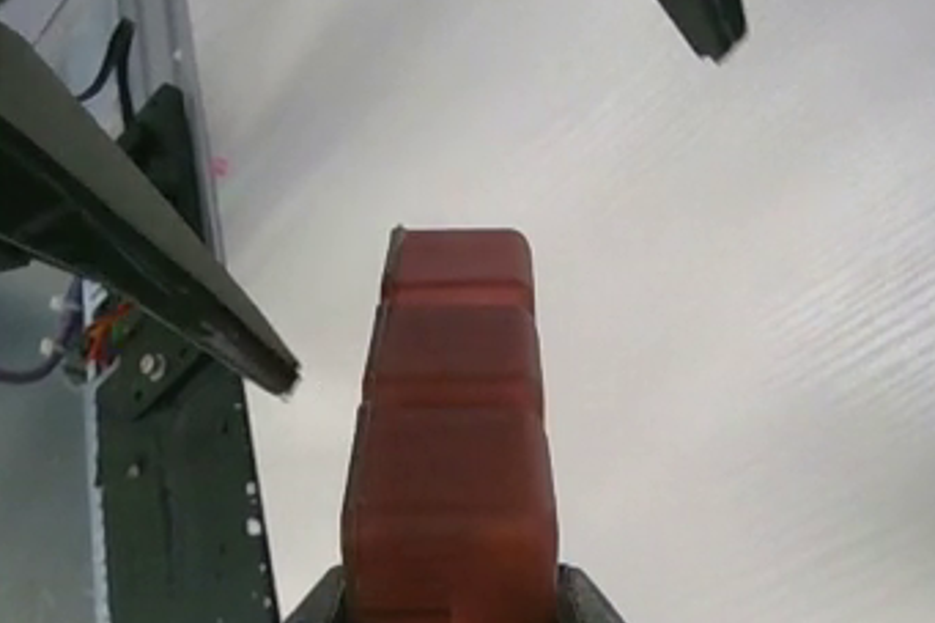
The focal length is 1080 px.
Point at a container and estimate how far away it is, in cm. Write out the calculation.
Pixel: (453, 462)
Edge pixels: (346, 496), (555, 496)
Size in the image = 555 - 346 = 209 px
Real size: about 2.3 cm
Depth = focal length * real size / size in the image = 1080 * 2.3 / 209 = 11.9 cm
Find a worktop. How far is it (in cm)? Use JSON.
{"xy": [930, 327], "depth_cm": 27.7}
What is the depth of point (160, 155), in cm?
58.6
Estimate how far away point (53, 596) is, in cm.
56.6
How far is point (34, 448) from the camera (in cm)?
62.6
